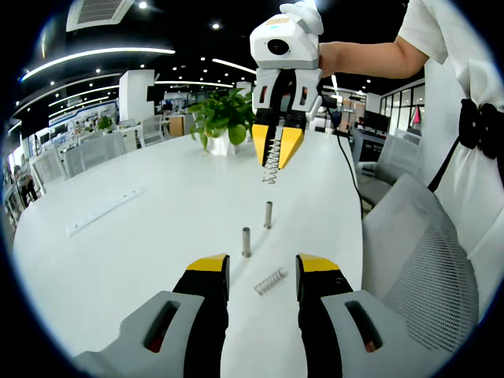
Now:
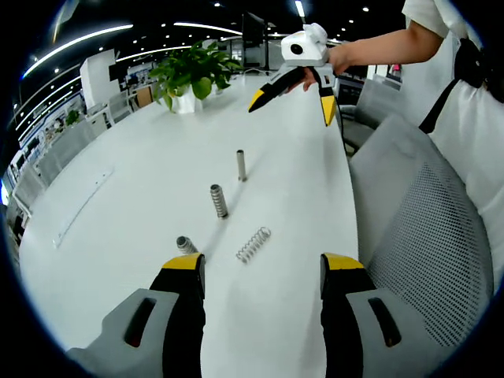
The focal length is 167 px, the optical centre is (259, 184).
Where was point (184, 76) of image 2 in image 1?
[222, 120]
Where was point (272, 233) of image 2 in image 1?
[288, 274]
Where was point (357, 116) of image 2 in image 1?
[378, 172]
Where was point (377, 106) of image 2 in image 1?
[397, 162]
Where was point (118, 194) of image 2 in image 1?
[147, 213]
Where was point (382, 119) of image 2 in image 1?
[399, 176]
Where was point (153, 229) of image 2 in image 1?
[179, 253]
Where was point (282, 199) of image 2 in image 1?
[300, 247]
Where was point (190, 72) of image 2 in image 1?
[229, 117]
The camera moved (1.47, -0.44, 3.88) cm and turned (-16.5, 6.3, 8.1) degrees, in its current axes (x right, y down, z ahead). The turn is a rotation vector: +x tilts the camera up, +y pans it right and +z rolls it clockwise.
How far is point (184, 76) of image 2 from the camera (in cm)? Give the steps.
Match in image 1: (222, 120)
Lens distortion: too large to triangulate
Estimated depth ~ 44.9 cm
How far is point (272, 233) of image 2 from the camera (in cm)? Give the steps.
Match in image 1: (288, 274)
Lens distortion: too large to triangulate
Estimated depth ~ 21.6 cm
